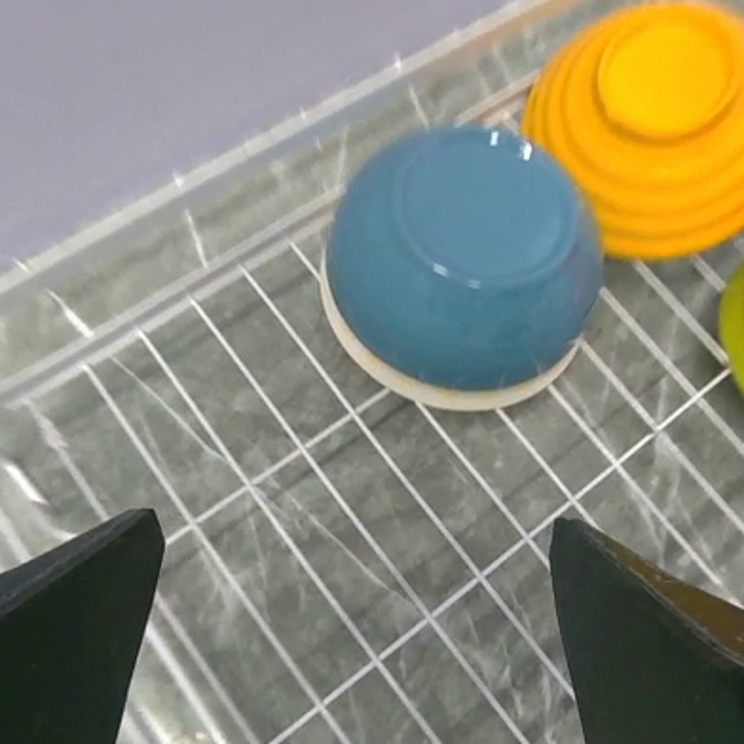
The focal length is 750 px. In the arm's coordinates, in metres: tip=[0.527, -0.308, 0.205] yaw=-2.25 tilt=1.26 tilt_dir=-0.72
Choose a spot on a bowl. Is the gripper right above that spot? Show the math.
Bowl: pixel (464, 266)
Spot straight below the gripper: (322, 643)
Error right in the image ≈ 0.043 m
Error up in the image ≈ 0.122 m
Image right, in the arm's axes = (cos(yaw), sin(yaw)) = (cos(-2.25), sin(-2.25)) = (-0.628, -0.778)
Image up, in the arm's axes = (-sin(yaw), cos(yaw)) = (0.778, -0.628)
Move = error right · image right + error up · image up = 0.043 · (-0.628, -0.778) + 0.122 · (0.778, -0.628) = (0.068, -0.110) m
New position = tip + move = (0.527, -0.308) + (0.068, -0.110) = (0.595, -0.418) m
Length of the move = √(0.068² + (-0.110)²) = 0.129 m
Lined up (within 0.02 m)? 0.129 ≥ 0.02, so no
